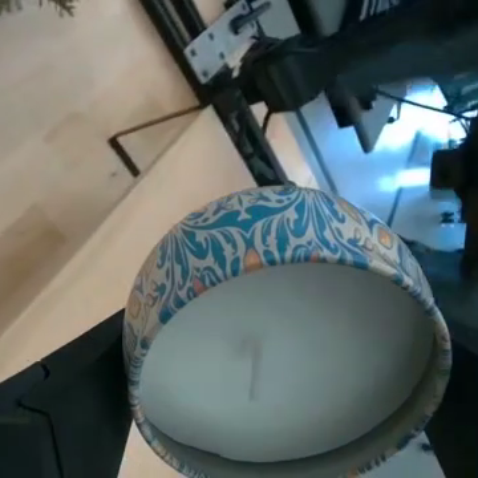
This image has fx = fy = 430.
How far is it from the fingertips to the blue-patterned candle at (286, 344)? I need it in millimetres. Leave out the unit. 26
